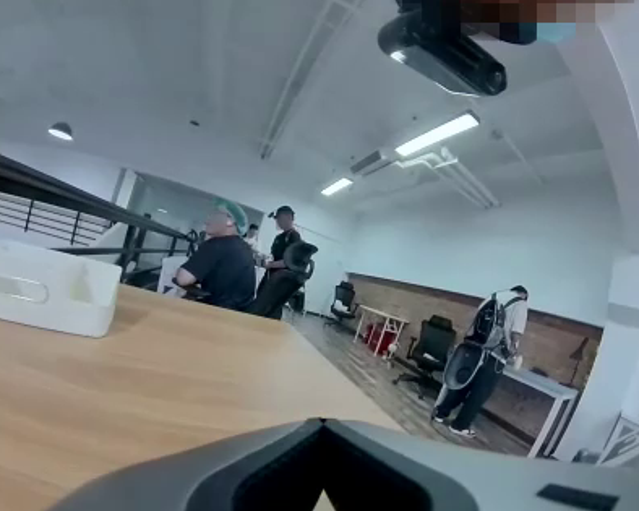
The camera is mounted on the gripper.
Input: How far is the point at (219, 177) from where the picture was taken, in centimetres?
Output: ~501 centimetres
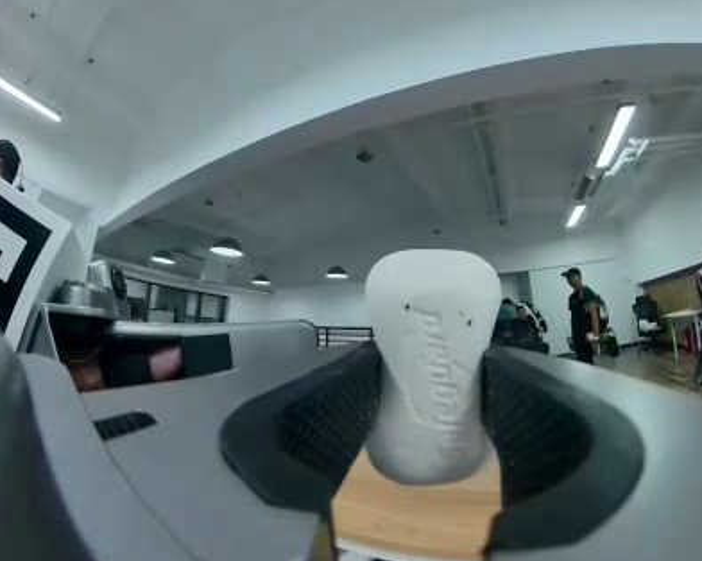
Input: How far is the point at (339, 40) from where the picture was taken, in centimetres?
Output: ~132 centimetres
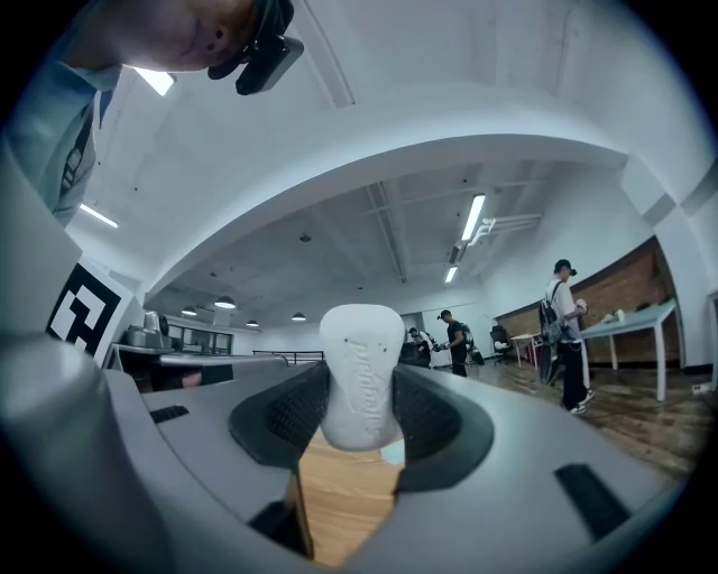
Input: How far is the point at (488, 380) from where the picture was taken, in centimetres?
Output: ~263 centimetres
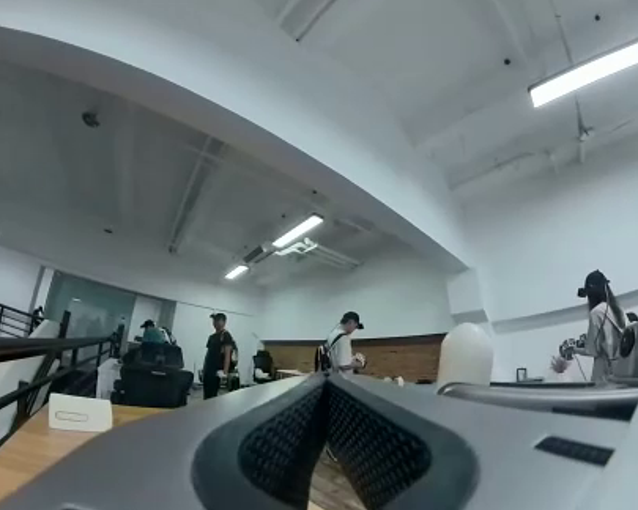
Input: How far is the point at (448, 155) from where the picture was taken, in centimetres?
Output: ~239 centimetres
